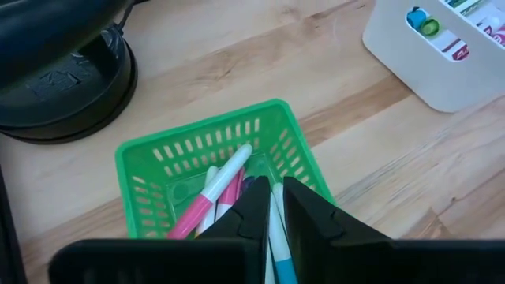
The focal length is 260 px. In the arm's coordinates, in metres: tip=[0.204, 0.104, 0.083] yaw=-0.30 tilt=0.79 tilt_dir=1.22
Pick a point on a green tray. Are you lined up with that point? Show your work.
Green tray: pixel (166, 158)
Spot straight below the gripper: (260, 222)
Error right in the image ≈ -0.069 m
Error up in the image ≈ 0.037 m
Image right, in the arm's axes = (cos(yaw), sin(yaw)) = (cos(-0.30), sin(-0.30)) = (0.955, -0.296)
Image up, in the arm's axes = (-sin(yaw), cos(yaw)) = (0.296, 0.955)
Move = error right · image right + error up · image up = -0.069 · (0.955, -0.296) + 0.037 · (0.296, 0.955) = (-0.055, 0.056) m
Goal = tip + move = (0.204, 0.104) + (-0.055, 0.056) = (0.149, 0.160) m
Length of the move = √((-0.055)² + 0.056²) = 0.078 m
Lined up (within 0.02 m)? 0.078 ≥ 0.02, so no
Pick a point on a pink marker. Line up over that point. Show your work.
Pink marker: pixel (206, 199)
Spot straight below the gripper: (260, 222)
Error right in the image ≈ -0.040 m
Error up in the image ≈ 0.011 m
Image right, in the arm's axes = (cos(yaw), sin(yaw)) = (cos(-0.30), sin(-0.30)) = (0.955, -0.296)
Image up, in the arm's axes = (-sin(yaw), cos(yaw)) = (0.296, 0.955)
Move = error right · image right + error up · image up = -0.040 · (0.955, -0.296) + 0.011 · (0.296, 0.955) = (-0.035, 0.022) m
Goal = tip + move = (0.204, 0.104) + (-0.035, 0.022) = (0.169, 0.126) m
Length of the move = √((-0.035)² + 0.022²) = 0.041 m
Lined up before moving (within 0.02 m)? 0.041 ≥ 0.02, so no
